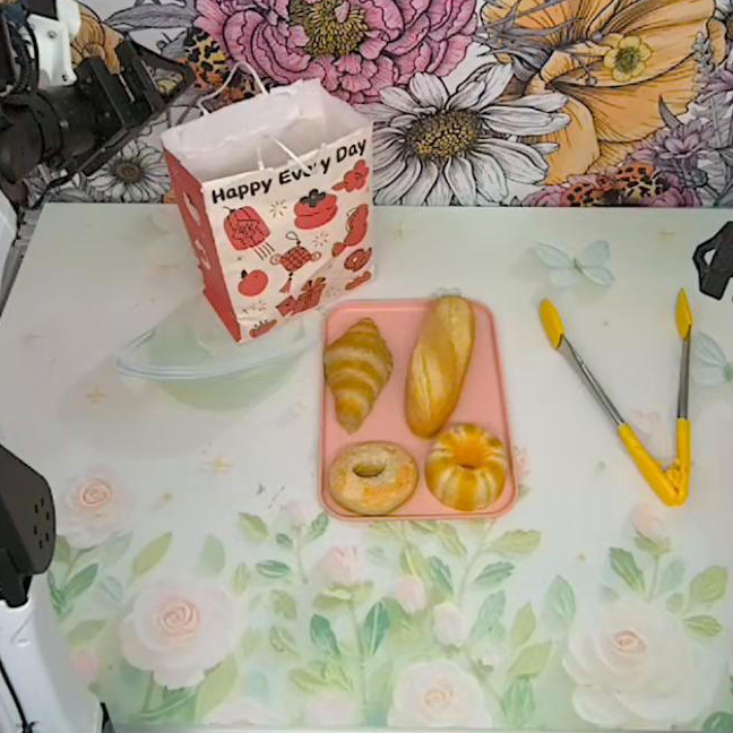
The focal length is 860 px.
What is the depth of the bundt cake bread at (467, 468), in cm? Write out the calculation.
Edges: (467, 422), (467, 515)
Actual span ≈ 10.0 cm
Span in pixels = 515 − 422 = 93 px
Distance = focal length × actual span ÷ span in pixels = 860 × 10.0 ÷ 93 = 92.5 cm
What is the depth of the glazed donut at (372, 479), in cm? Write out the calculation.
Edges: (327, 479), (416, 479)
Actual span ≈ 9.7 cm
Span in pixels = 416 − 327 = 89 px
Distance = focal length × actual span ÷ span in pixels = 860 × 9.7 ÷ 89 = 93.7 cm
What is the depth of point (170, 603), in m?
0.886
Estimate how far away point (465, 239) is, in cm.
124.2
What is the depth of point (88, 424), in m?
1.031
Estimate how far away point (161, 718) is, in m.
0.815
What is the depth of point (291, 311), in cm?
108.5
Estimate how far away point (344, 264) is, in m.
1.086
